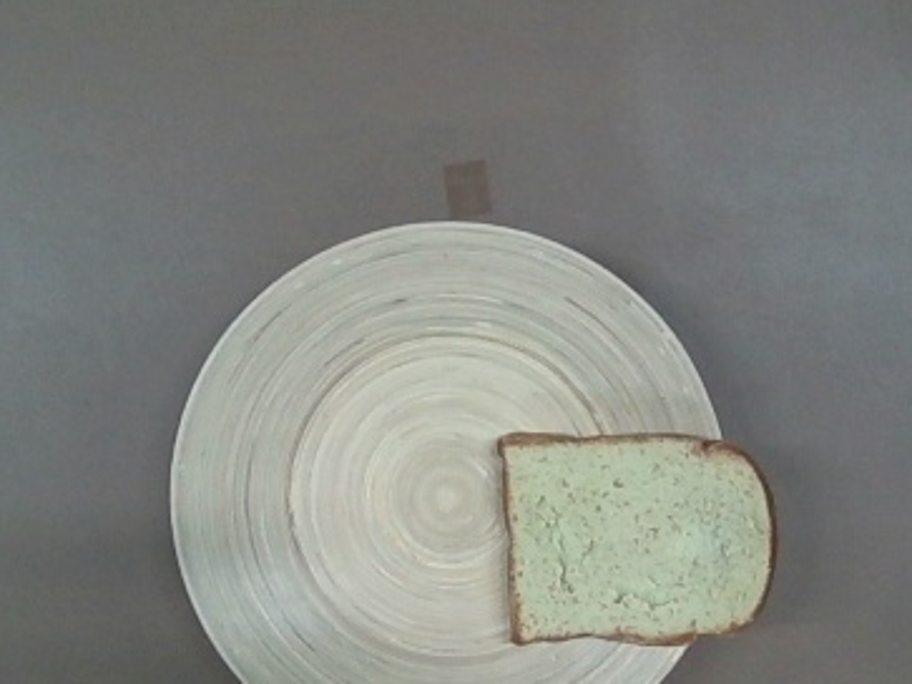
Would the bread make it through a 30 centimeters-wide passage? Yes.
What distance is the plate from the camera at, in centimetres? Roughly 54.6 centimeters.
how far is the bread @ (639, 534) from the plate @ (350, 408) in real life
I need it in centimetres. Roughly 17.4 centimeters.
